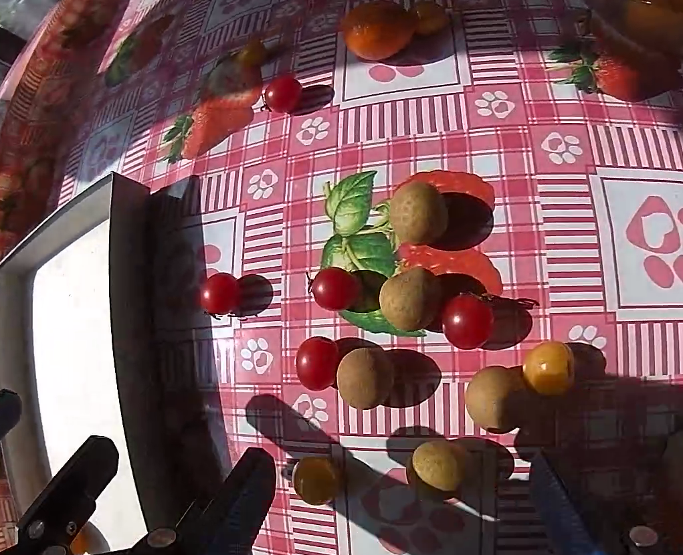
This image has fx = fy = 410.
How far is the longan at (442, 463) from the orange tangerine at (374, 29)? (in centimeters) 20.9 centimeters.
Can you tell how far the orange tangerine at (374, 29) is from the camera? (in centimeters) 18.8 centimeters.
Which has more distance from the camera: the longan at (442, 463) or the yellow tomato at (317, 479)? The yellow tomato.
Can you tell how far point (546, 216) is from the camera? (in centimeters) 16.5 centimeters.
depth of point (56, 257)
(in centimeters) 29.2 centimeters.
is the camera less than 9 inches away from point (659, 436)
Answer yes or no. Yes.
